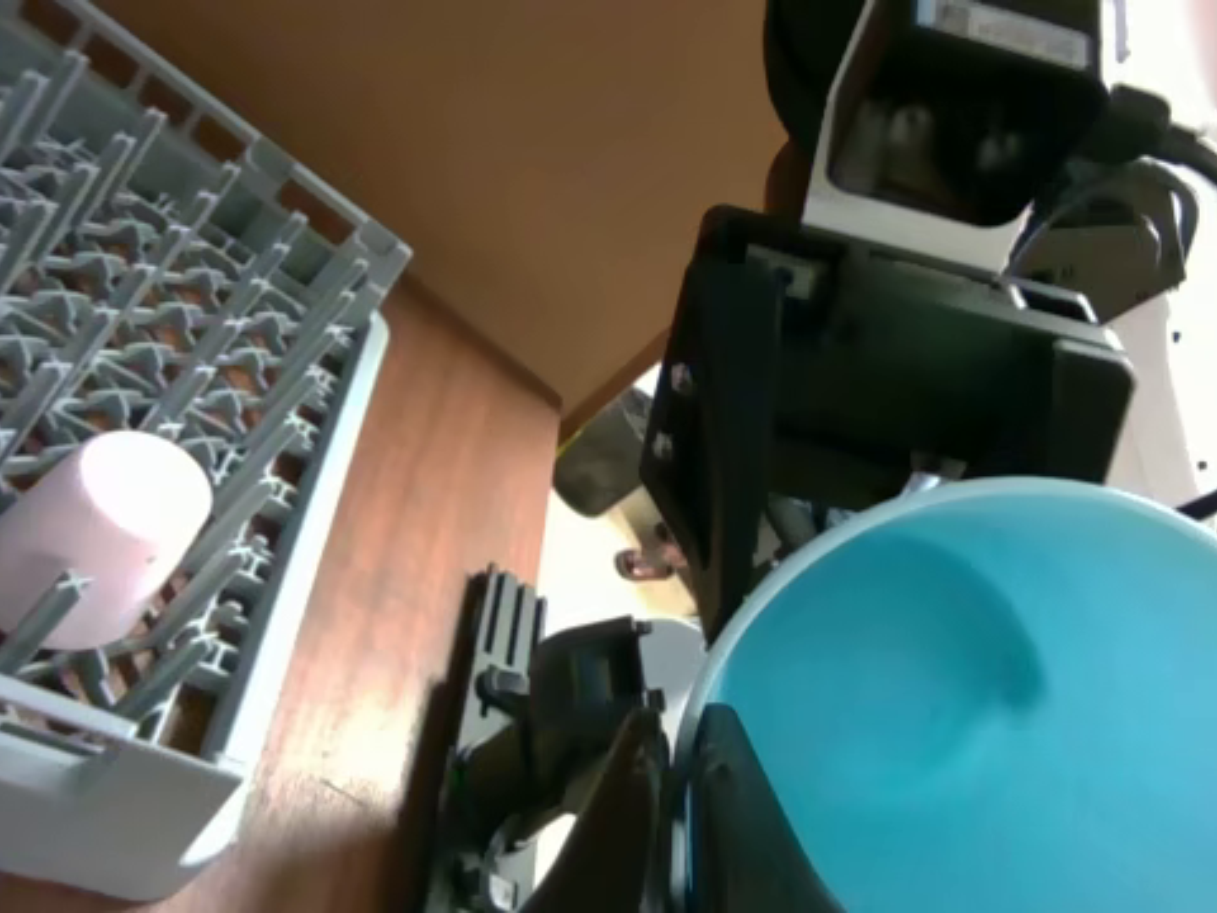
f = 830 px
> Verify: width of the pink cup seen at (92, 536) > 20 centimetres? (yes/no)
No.
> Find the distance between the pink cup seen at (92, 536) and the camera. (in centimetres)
34.0
